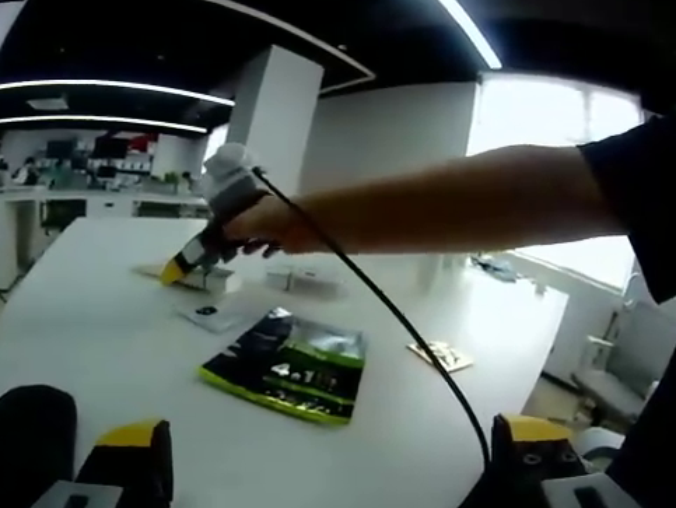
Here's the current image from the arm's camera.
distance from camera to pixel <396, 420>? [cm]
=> 18.7 cm
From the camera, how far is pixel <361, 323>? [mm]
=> 365 mm
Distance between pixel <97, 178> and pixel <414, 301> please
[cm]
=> 521.4 cm
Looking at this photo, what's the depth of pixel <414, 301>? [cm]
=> 53.0 cm
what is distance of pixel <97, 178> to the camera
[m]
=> 3.537 m
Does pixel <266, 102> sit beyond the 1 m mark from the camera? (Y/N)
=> Y
